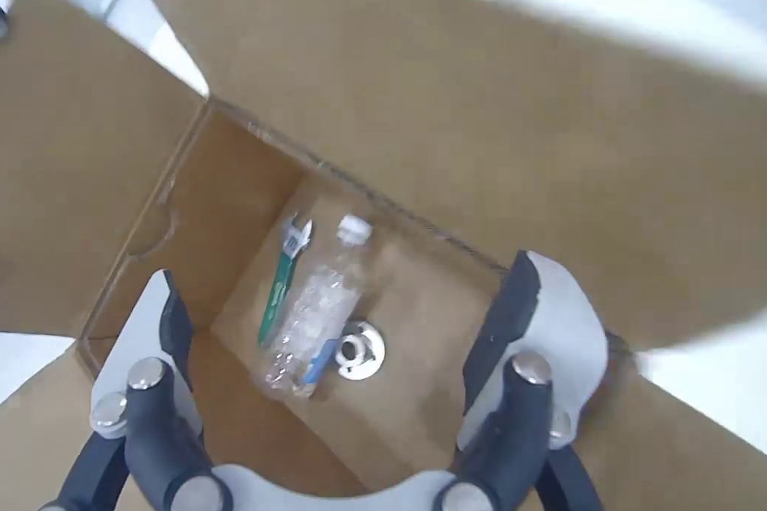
The span of the round silver metal fitting from edge to edge is 0.05m.
The nearer to the camera, of the white cap and the green-handled adjustable wrench, is the white cap.
From the viewpoint of this photo, the round silver metal fitting is 0.34m away.
